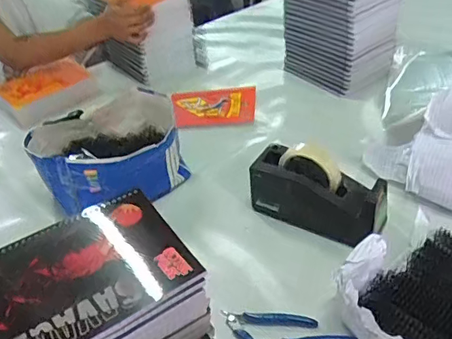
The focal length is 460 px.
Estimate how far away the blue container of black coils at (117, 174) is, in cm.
81.0
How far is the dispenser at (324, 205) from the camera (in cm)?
71.7
